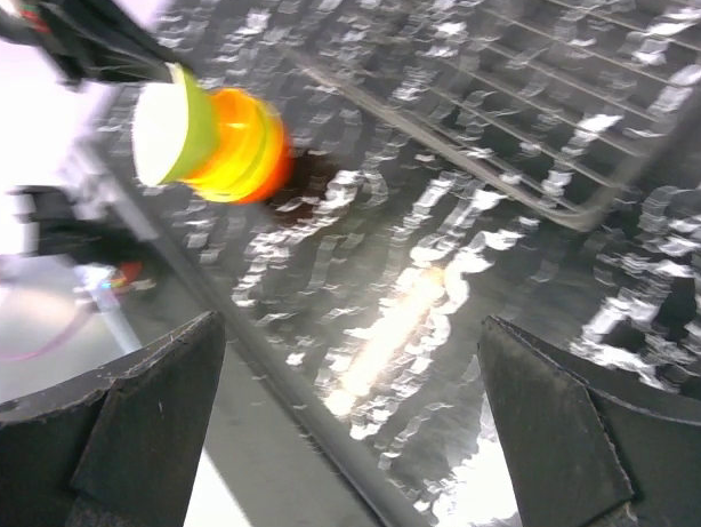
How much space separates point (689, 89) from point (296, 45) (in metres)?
0.440

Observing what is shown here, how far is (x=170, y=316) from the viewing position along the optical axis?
0.593 meters

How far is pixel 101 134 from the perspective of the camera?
2.586 ft

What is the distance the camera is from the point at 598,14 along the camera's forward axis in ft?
1.315

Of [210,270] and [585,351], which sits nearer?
[585,351]

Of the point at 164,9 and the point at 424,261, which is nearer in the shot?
the point at 424,261

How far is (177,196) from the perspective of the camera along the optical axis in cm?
64.5

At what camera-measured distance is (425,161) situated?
457 millimetres

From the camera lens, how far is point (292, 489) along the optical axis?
451 mm

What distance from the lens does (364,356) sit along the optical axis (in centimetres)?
44.6

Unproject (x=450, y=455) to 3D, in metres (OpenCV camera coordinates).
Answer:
(0.087, 0.167, 0.386)

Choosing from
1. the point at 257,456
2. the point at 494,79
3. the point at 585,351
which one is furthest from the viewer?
the point at 257,456

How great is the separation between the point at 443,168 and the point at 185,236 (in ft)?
1.209

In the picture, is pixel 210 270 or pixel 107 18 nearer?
pixel 107 18

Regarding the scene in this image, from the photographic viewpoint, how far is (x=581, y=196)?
377 mm

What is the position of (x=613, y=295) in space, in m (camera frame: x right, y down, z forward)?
(0.208, 0.025, 0.350)

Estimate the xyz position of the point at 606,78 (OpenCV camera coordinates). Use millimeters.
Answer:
(224, -161, 386)

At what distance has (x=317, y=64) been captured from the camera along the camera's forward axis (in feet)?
1.839

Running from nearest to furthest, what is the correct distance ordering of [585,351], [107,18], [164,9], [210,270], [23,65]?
[585,351], [107,18], [210,270], [23,65], [164,9]

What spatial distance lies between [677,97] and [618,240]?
125mm

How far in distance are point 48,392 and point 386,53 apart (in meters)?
0.511

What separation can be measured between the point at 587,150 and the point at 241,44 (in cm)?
49.7

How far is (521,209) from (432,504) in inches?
10.66
